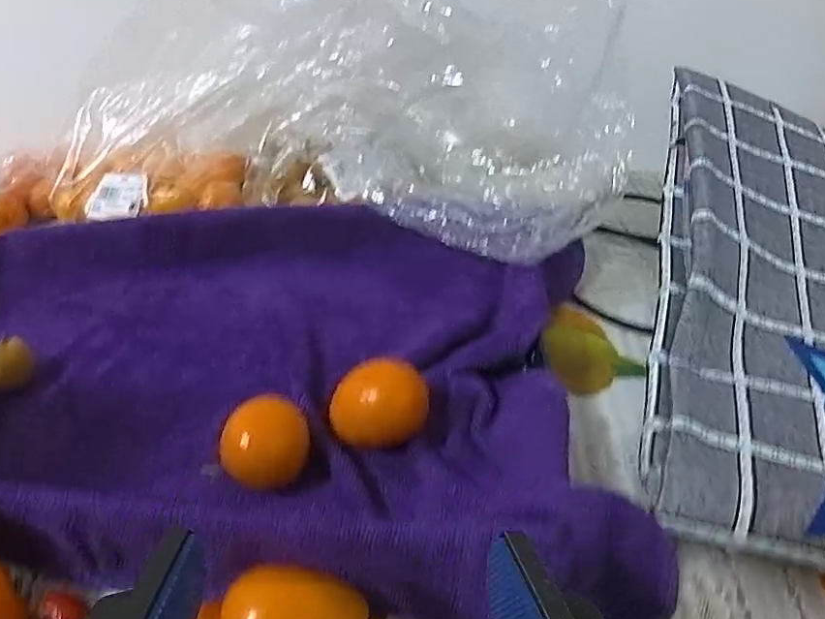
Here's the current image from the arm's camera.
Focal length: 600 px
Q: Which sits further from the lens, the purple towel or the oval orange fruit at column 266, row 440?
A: The purple towel.
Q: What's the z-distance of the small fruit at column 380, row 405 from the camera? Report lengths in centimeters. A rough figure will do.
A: Approximately 21cm.
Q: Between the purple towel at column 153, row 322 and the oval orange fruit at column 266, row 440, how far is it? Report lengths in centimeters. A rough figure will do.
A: Approximately 14cm.
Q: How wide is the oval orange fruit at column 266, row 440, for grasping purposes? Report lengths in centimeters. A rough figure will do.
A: Approximately 3cm.
